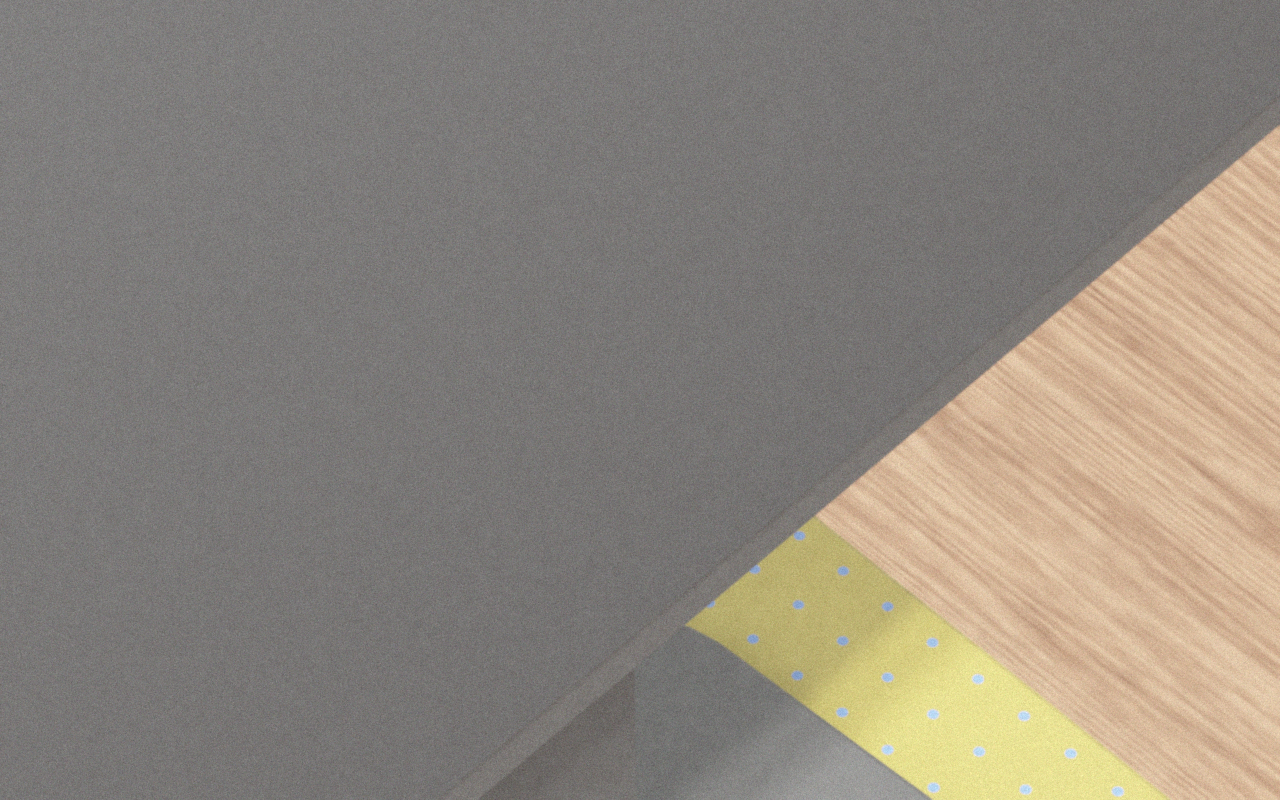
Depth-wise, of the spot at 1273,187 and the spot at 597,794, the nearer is the spot at 597,794.
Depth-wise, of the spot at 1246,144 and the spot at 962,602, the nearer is the spot at 1246,144.
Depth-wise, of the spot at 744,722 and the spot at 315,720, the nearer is the spot at 315,720.
